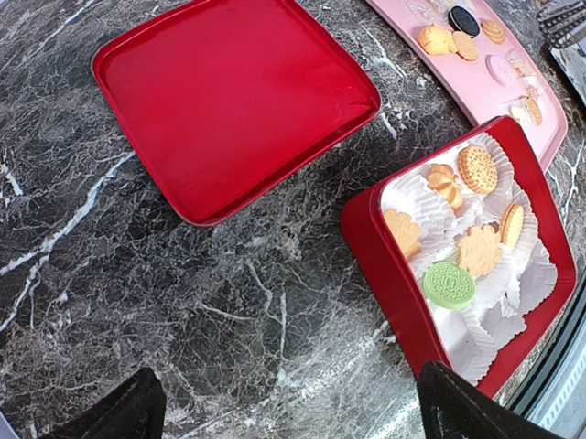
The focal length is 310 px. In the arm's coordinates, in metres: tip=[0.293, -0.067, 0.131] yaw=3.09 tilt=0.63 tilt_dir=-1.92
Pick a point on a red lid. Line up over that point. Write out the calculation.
Red lid: pixel (229, 93)
Spot straight below the gripper: (255, 331)
Error right in the image ≈ -0.022 m
Error up in the image ≈ 0.176 m
Image right, in the arm's axes = (cos(yaw), sin(yaw)) = (cos(3.09), sin(3.09)) = (-0.999, 0.052)
Image up, in the arm's axes = (-sin(yaw), cos(yaw)) = (-0.052, -0.999)
Move = error right · image right + error up · image up = -0.022 · (-0.999, 0.052) + 0.176 · (-0.052, -0.999) = (0.013, -0.177) m
New position = tip + move = (0.293, -0.067) + (0.013, -0.177) = (0.306, -0.244) m
Distance to move = √(0.013² + (-0.177)²) = 0.177 m
Lined up to begin with (within 0.02 m)? 0.177 ≥ 0.02, so no
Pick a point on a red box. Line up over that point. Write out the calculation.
Red box: pixel (391, 279)
Spot straight below the gripper: (255, 331)
Error right in the image ≈ 0.083 m
Error up in the image ≈ 0.034 m
Image right, in the arm's axes = (cos(yaw), sin(yaw)) = (cos(3.09), sin(3.09)) = (-0.999, 0.052)
Image up, in the arm's axes = (-sin(yaw), cos(yaw)) = (-0.052, -0.999)
Move = error right · image right + error up · image up = 0.083 · (-0.999, 0.052) + 0.034 · (-0.052, -0.999) = (-0.085, -0.030) m
New position = tip + move = (0.293, -0.067) + (-0.085, -0.030) = (0.208, -0.097) m
Distance to move = √((-0.085)² + (-0.030)²) = 0.090 m
Lined up to begin with (within 0.02 m)? 0.090 ≥ 0.02, so no
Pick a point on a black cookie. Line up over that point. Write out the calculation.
Black cookie: pixel (461, 18)
Spot straight below the gripper: (255, 331)
Error right in the image ≈ 0.240 m
Error up in the image ≈ 0.330 m
Image right, in the arm's axes = (cos(yaw), sin(yaw)) = (cos(3.09), sin(3.09)) = (-0.999, 0.052)
Image up, in the arm's axes = (-sin(yaw), cos(yaw)) = (-0.052, -0.999)
Move = error right · image right + error up · image up = 0.240 · (-0.999, 0.052) + 0.330 · (-0.052, -0.999) = (-0.257, -0.317) m
New position = tip + move = (0.293, -0.067) + (-0.257, -0.317) = (0.036, -0.384) m
Distance to move = √((-0.257)² + (-0.317)²) = 0.408 m
Lined up to begin with (within 0.02 m)? 0.408 ≥ 0.02, so no
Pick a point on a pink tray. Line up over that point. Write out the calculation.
Pink tray: pixel (479, 95)
Spot straight below the gripper: (255, 331)
Error right in the image ≈ 0.240 m
Error up in the image ≈ 0.222 m
Image right, in the arm's axes = (cos(yaw), sin(yaw)) = (cos(3.09), sin(3.09)) = (-0.999, 0.052)
Image up, in the arm's axes = (-sin(yaw), cos(yaw)) = (-0.052, -0.999)
Move = error right · image right + error up · image up = 0.240 · (-0.999, 0.052) + 0.222 · (-0.052, -0.999) = (-0.251, -0.209) m
New position = tip + move = (0.293, -0.067) + (-0.251, -0.209) = (0.042, -0.276) m
Distance to move = √((-0.251)² + (-0.209)²) = 0.327 m
Lined up to begin with (within 0.02 m)? 0.327 ≥ 0.02, so no
